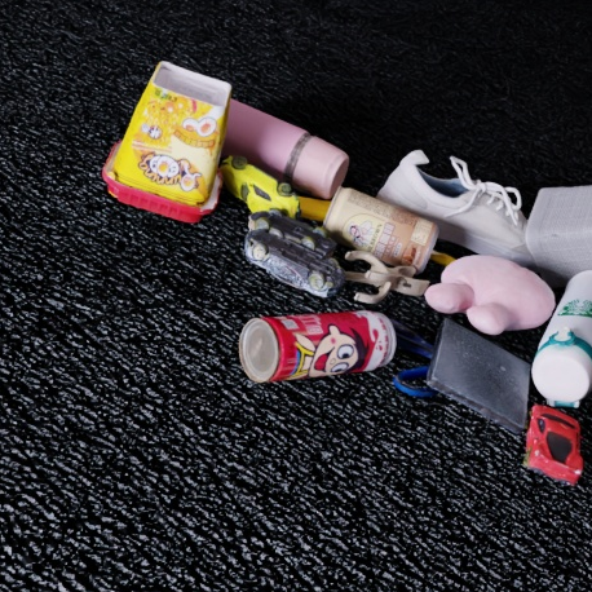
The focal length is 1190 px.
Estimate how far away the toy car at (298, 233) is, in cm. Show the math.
Endpoints: (249, 216), (337, 248)
Real size ≈ 9.4 cm
Size in pixels = √((337 - 249)² + (248 - 216)²) = 94 px
Distance from the camera = focal length × real size / size in pixels = 1190 × 9.4 / 94 = 119.0 cm
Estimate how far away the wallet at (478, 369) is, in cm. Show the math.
Endpoints: (435, 349), (529, 400)
Real size ≈ 9.8 cm
Size in pixels = √((529 - 435)² + (400 - 349)²) = 107 px
Distance from the camera = focal length × real size / size in pixels = 1190 × 9.8 / 107 = 109.0 cm
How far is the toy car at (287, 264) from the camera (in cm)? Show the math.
Endpoints: (243, 244), (343, 285)
Real size ≈ 10.4 cm
Size in pixels = √((343 - 243)² + (285 - 244)²) = 108 px
Distance from the camera = focal length × real size / size in pixels = 1190 × 10.4 / 108 = 114.6 cm
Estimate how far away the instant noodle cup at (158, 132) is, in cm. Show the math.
Endpoints: (198, 73), (151, 213)
Real size ≈ 14.7 cm
Size in pixels = √((198 - 151)² + (213 - 73)²) = 148 px
Distance from the camera = focal length × real size / size in pixels = 1190 × 14.7 / 148 = 118.2 cm
